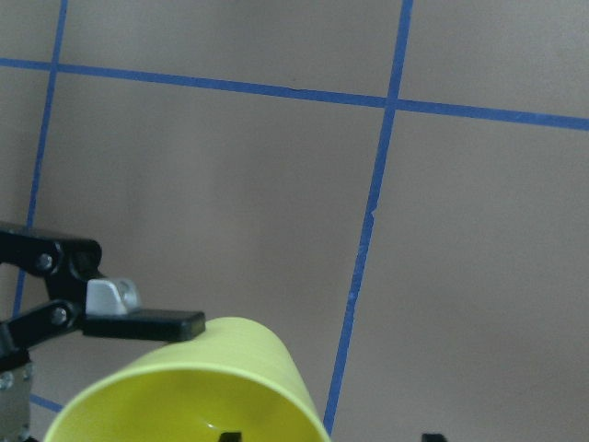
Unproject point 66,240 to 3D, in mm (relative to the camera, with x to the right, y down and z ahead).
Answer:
(-81, 8, 151)

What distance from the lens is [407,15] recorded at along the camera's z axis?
1.290 ft

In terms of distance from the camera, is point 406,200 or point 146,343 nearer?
point 406,200

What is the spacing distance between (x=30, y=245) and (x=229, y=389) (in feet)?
0.314

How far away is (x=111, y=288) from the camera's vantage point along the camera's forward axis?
0.148 m

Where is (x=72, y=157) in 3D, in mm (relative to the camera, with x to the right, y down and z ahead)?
(-259, -72, 494)

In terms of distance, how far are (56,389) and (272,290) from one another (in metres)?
0.297

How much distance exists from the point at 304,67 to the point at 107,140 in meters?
0.238

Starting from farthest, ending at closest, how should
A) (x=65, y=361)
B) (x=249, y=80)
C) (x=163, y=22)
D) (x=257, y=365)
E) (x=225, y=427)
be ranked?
1. (x=65, y=361)
2. (x=163, y=22)
3. (x=249, y=80)
4. (x=225, y=427)
5. (x=257, y=365)

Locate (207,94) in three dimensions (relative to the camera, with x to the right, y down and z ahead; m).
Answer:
(-0.092, -0.132, 0.447)

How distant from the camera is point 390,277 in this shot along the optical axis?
39.5 centimetres

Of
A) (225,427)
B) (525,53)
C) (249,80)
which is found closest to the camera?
(225,427)

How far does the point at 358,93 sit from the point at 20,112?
41.0cm

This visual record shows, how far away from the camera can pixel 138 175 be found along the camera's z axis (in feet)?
1.540

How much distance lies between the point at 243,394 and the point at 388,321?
239mm

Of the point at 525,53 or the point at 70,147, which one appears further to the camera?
the point at 70,147

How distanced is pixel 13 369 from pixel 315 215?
0.963 ft

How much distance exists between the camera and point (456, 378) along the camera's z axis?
1.239 ft

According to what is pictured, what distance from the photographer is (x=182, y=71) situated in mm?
456

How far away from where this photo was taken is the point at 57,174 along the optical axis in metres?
0.499

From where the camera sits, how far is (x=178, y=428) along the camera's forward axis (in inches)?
7.11

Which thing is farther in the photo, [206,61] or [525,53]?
[206,61]

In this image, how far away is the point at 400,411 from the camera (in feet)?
1.281
